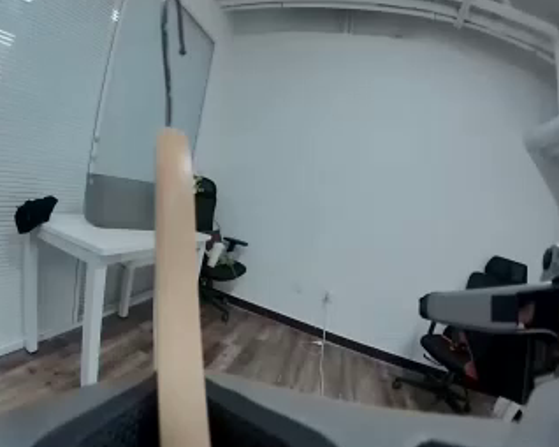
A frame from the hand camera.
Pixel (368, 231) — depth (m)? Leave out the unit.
2.23
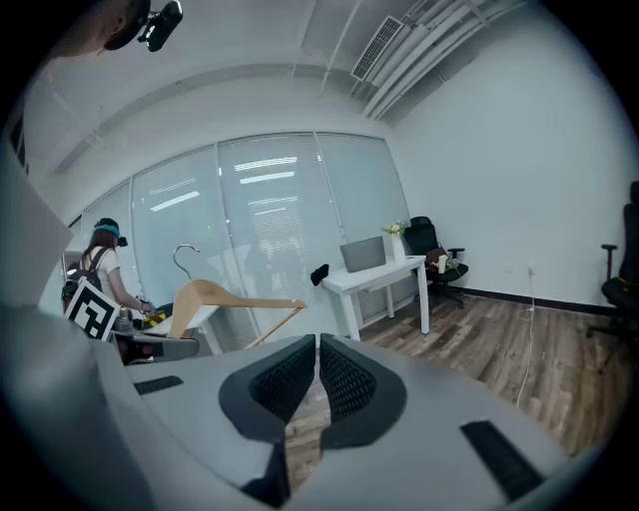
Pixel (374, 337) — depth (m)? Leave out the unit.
1.36
